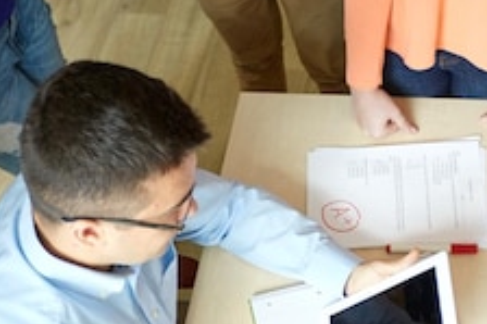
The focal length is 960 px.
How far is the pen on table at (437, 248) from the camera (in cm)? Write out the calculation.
Opposite edges: (384, 249), (481, 249)
Actual size ≈ 15.4 cm
Size in the image = 481 - 384 = 97 px
Distance from the camera = focal length · actual size / size in the image = 960 · 15.4 / 97 = 152.4 cm
